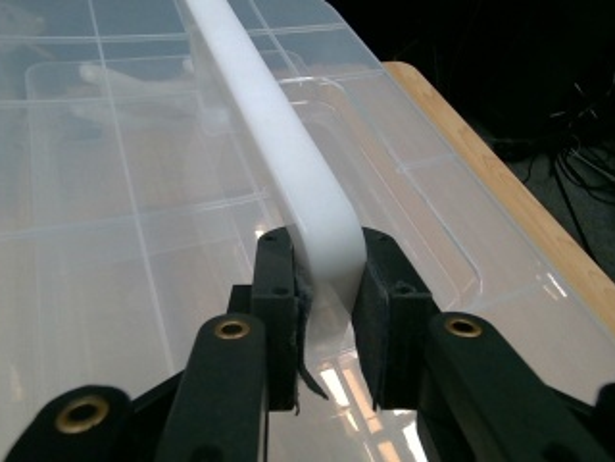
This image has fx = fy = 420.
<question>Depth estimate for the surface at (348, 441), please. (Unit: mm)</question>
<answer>267mm.</answer>
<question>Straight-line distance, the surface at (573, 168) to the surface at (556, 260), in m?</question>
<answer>My estimate is 1.479m.</answer>
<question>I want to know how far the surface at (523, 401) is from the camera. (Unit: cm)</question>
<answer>Maybe 5.7cm.</answer>
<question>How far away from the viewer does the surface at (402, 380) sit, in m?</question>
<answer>About 0.081m.</answer>
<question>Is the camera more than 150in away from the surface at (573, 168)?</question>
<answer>No.</answer>
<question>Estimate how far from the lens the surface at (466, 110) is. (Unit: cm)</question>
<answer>Around 162.0cm.</answer>
